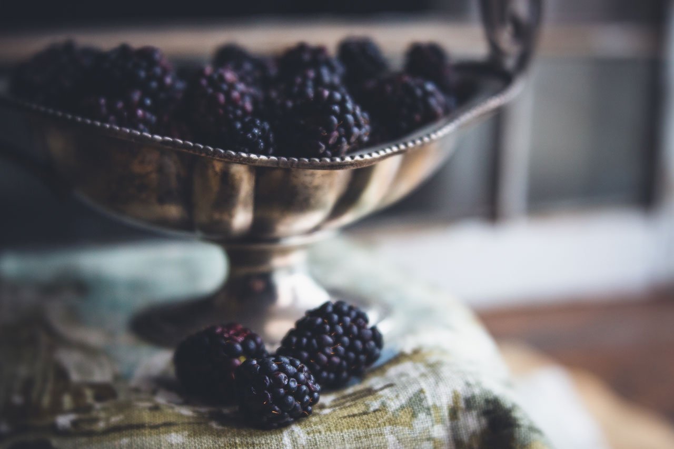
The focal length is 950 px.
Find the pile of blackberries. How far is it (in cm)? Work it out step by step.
Pixel: (250, 95)
Opposite edges: (11, 85), (455, 102)
Span in pixels = √((455 - 11)² + (102 - 85)²) = 444 px
Real span ≈ 11.9 cm
Distance from the camera = focal length · real span / span in pixels = 950 · 11.9 / 444 = 25.5 cm
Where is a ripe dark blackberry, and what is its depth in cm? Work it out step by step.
Pixel: (333, 342)
Opposite edges: (281, 341), (382, 343)
Span in pixels = √((382 - 281)² + (343 - 341)²) = 101 px
Real span ≈ 2.6 cm
Distance from the camera = focal length · real span / span in pixels = 950 · 2.6 / 101 = 24.5 cm
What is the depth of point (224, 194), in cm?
24.3
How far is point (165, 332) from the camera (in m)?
0.286
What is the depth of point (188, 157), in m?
0.239
